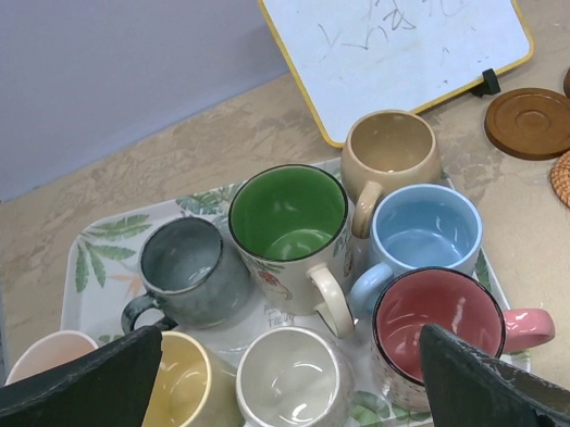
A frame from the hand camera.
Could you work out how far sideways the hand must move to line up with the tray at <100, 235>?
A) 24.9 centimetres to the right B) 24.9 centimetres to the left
B
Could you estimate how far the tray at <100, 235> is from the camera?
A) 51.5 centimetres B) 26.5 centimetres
A
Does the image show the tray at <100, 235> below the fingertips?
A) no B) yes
A
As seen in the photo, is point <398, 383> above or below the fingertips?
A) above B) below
B
